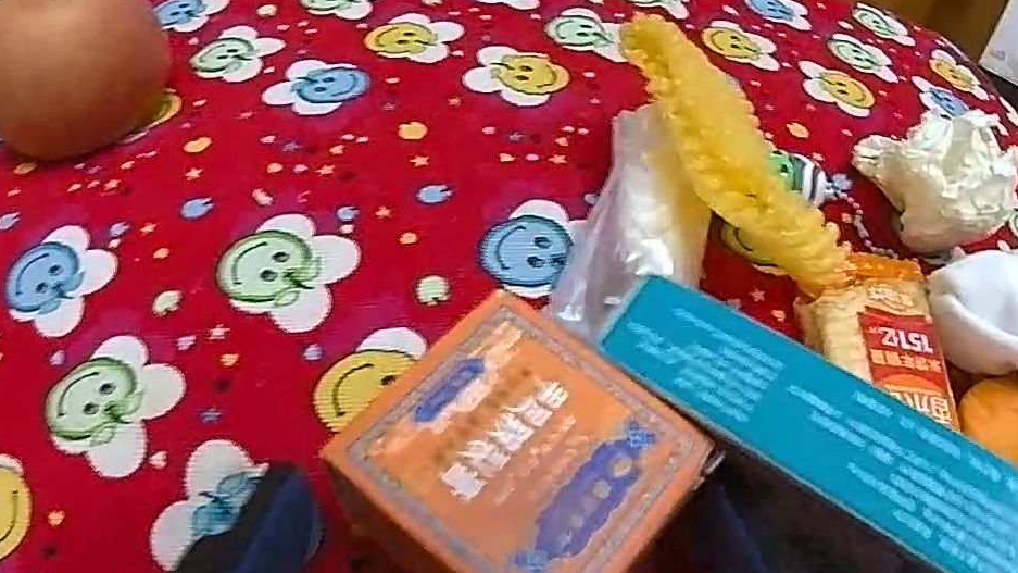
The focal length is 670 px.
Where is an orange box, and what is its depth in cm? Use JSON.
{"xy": [518, 483], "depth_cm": 9.7}
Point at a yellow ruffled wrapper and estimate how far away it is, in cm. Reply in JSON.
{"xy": [725, 167], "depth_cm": 14.3}
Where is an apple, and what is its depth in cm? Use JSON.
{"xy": [67, 81], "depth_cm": 17.5}
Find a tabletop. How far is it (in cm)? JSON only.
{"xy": [105, 276], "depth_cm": 16.6}
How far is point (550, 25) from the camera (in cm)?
26.2
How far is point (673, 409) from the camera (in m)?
0.108
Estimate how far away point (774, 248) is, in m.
0.152
